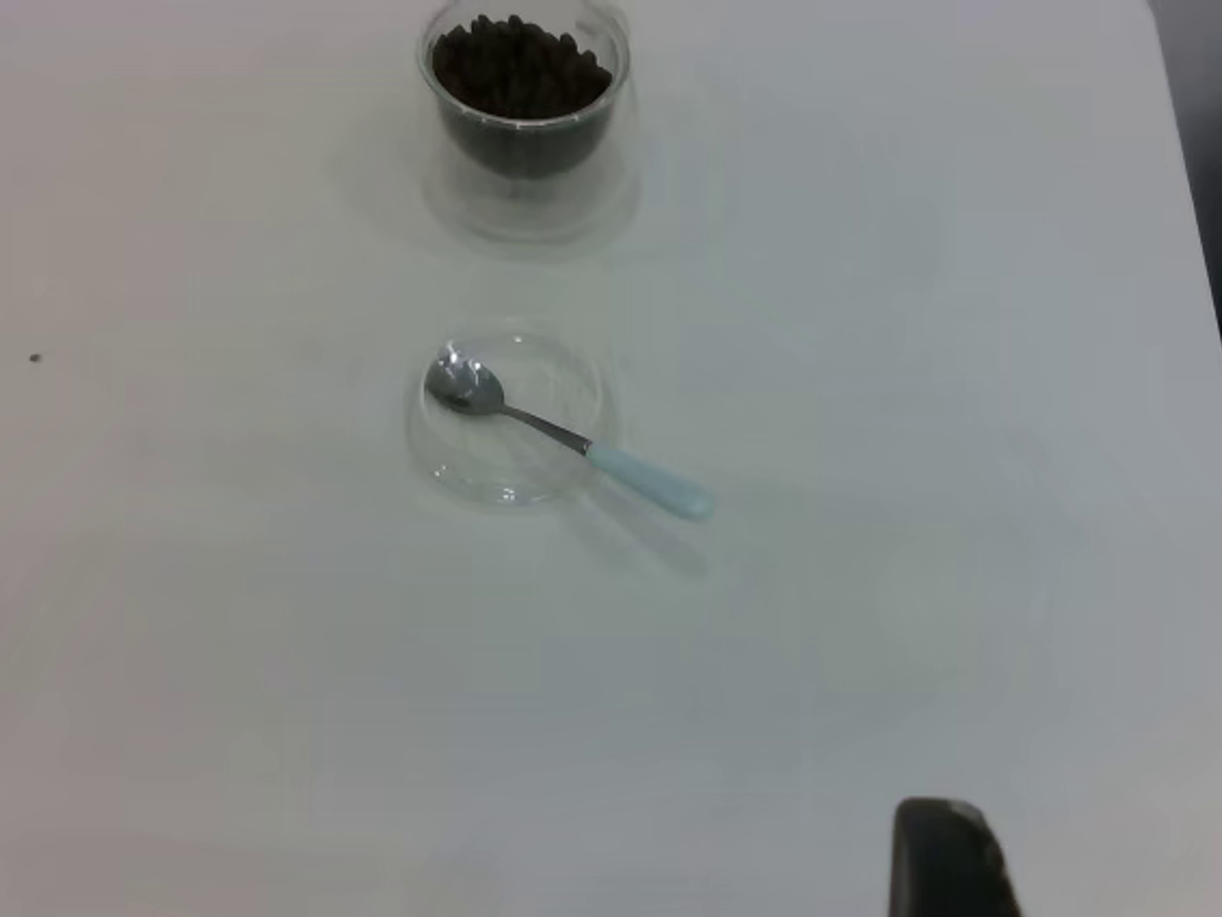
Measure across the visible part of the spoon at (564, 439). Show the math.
Real size: about 13.1 cm
Opposite edges: (431, 368), (706, 515)
Apparent size = sqrt((706 - 431)^2 + (515 - 368)^2) = 312 px
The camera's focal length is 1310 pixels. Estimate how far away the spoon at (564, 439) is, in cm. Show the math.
Distance from the camera = focal length * real size / apparent size = 1310 * 13.1 / 312 = 55.0 cm
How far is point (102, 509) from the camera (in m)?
0.51
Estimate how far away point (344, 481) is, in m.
0.52
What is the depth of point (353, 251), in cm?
58.1
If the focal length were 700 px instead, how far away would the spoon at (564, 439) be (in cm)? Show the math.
Distance from the camera = focal length * real size / apparent size = 700 * 13.1 / 312 = 29.4 cm
